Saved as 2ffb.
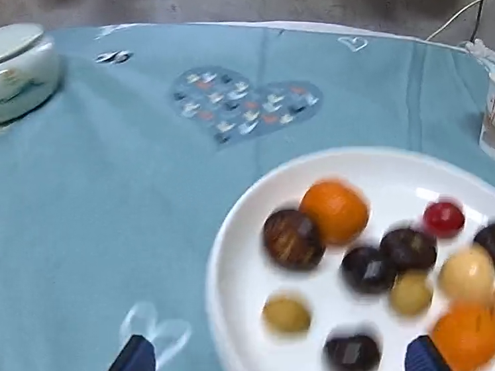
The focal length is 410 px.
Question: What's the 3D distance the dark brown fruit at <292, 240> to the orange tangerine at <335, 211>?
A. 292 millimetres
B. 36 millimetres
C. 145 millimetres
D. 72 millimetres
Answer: B

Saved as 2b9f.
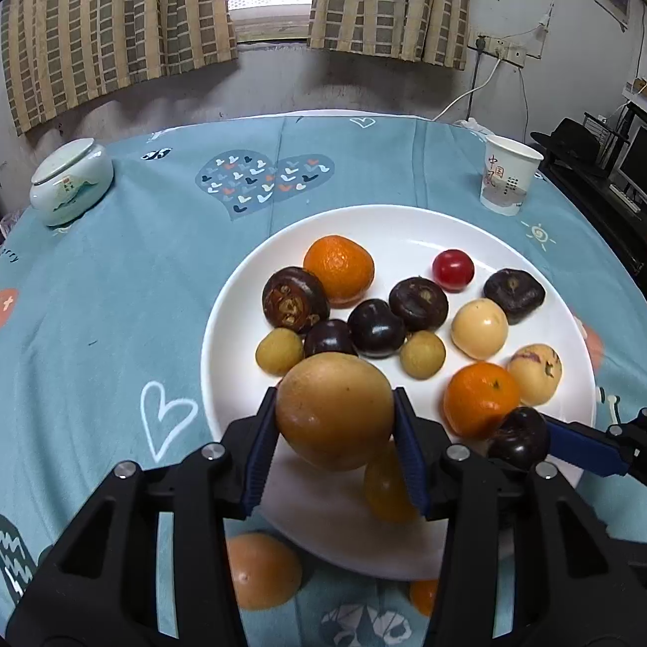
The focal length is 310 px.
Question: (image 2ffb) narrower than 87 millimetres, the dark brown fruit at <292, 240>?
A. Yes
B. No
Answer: A

